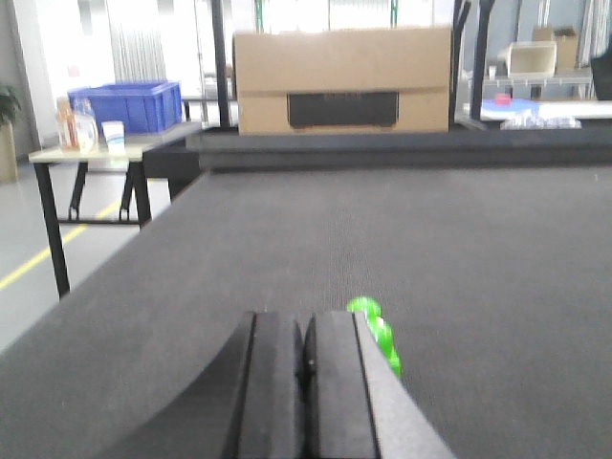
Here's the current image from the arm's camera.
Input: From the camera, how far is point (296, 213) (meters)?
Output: 0.760
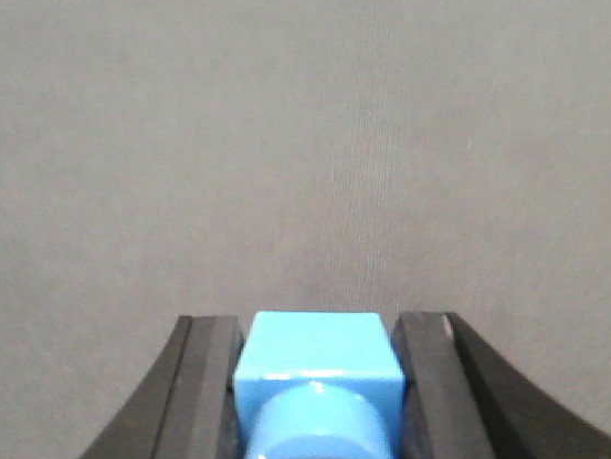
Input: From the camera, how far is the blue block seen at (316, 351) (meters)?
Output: 0.100
